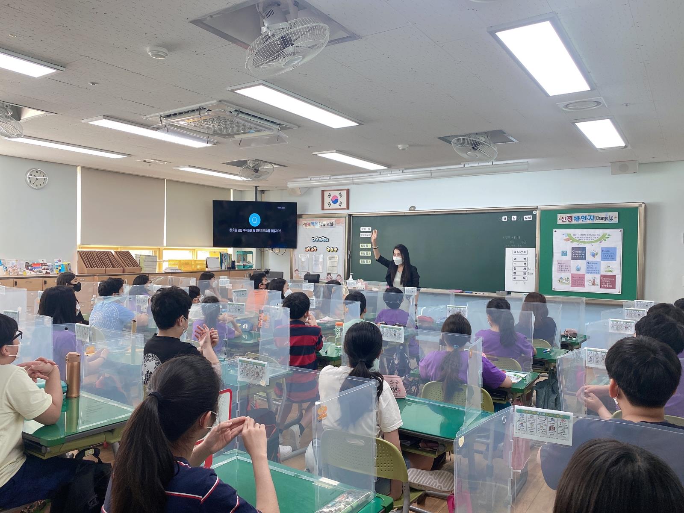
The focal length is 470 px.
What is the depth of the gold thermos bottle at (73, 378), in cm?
267.2
